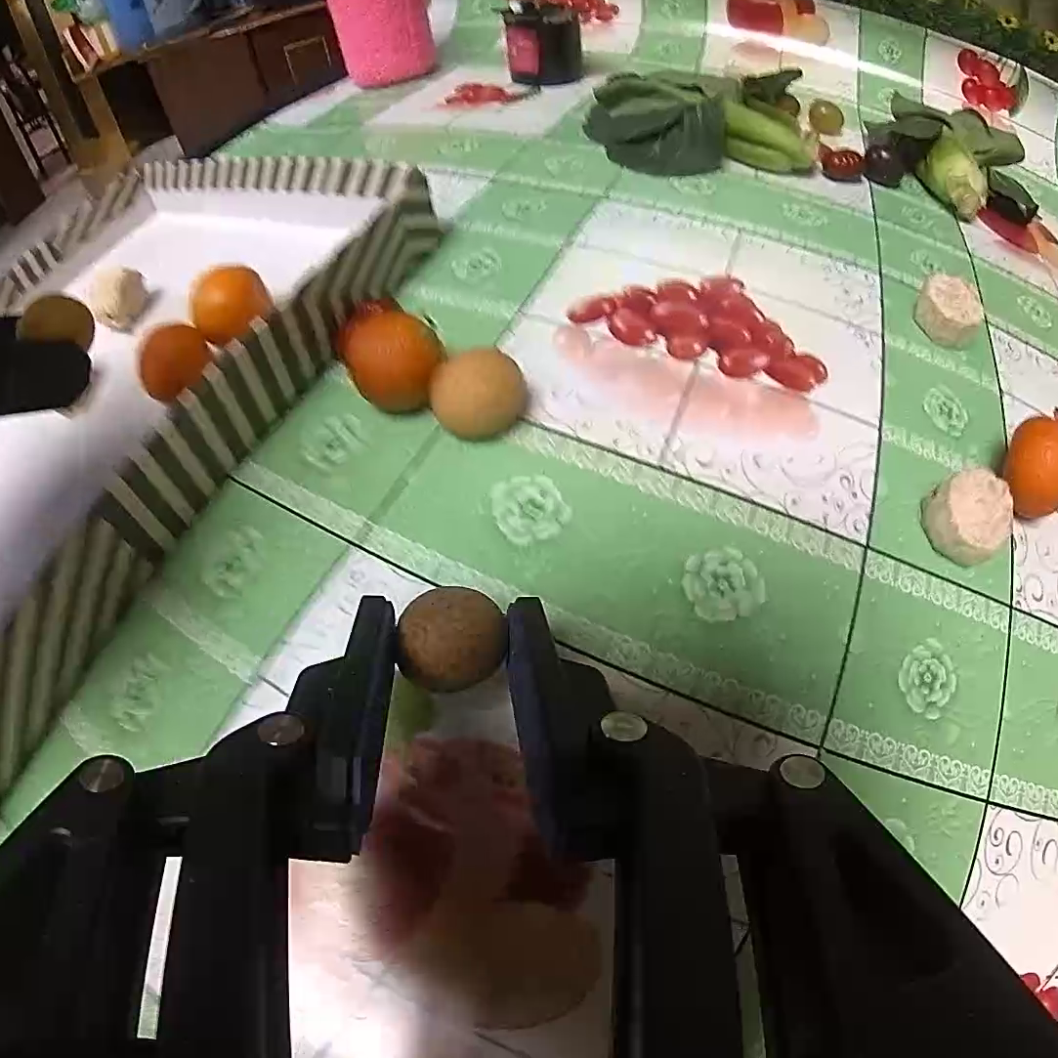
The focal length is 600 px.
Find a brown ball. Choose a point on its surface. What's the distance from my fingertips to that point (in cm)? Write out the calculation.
Where the fingertips would meet: pixel (450, 625), depth ≈ 12.9 cm
Brown ball: pixel (450, 638), depth ≈ 10.9 cm
Forward = object depth − fingertip depth = 10.9 − 12.9 = -2.0 cm
Right of the fingertips ≈ 0.0 cm
Down from the fingertips ≈ -0.3 cm
Distance = √(forward² + right² + down²) = √((-2.0)² + 0.0² + (-0.3)²) = 2.0 cm
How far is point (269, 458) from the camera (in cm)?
19.3
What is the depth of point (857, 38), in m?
0.308
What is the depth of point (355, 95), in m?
0.426
